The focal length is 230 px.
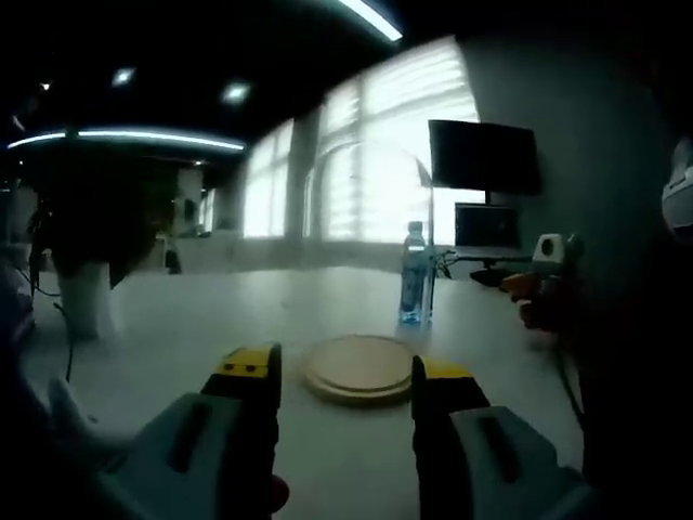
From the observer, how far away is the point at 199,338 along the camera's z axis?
30.2 centimetres

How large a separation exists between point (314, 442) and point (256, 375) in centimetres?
12.0

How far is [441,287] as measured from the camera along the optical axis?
83.0cm

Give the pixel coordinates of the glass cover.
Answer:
(369, 249)

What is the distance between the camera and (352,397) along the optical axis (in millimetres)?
201

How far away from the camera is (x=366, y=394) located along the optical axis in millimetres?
202

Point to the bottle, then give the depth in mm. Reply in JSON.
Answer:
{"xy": [415, 274], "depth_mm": 452}

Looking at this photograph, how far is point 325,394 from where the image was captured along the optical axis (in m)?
0.212

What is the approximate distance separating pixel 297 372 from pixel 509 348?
1.103ft

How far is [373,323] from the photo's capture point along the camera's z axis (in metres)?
0.456

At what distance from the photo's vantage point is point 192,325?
343 mm

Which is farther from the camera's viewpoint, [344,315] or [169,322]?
[344,315]

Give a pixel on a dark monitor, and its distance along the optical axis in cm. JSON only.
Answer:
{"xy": [481, 157], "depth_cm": 95.9}

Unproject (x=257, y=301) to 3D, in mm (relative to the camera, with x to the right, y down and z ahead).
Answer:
(-244, 126, 558)

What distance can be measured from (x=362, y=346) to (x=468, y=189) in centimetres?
99.7

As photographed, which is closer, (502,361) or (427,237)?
(502,361)

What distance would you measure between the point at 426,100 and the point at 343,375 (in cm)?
202.4

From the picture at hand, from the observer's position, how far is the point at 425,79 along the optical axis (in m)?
1.502

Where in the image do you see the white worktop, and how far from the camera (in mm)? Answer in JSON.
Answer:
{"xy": [195, 313], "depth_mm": 408}

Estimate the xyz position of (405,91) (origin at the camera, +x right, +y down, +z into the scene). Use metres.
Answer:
(0.506, -1.485, 1.674)

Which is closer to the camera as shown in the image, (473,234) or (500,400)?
(500,400)
